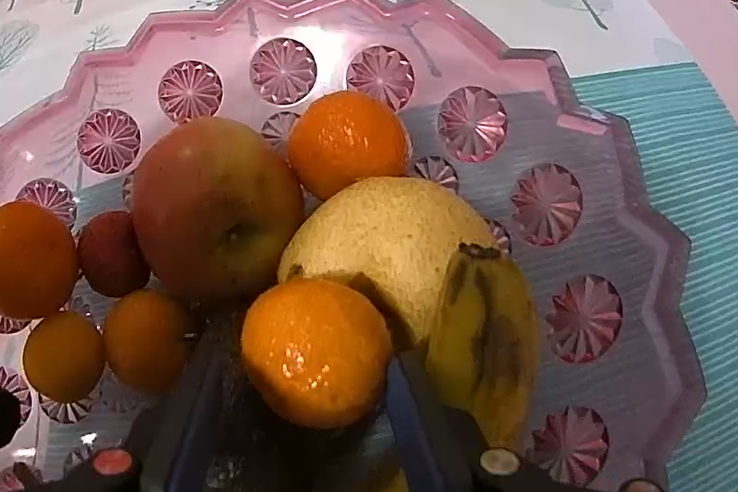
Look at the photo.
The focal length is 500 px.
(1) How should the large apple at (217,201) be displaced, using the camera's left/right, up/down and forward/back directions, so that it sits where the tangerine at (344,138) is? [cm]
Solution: Right by 4.3 centimeters, up by 2.2 centimeters, forward by 0.7 centimeters.
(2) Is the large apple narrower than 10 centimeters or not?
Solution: Yep.
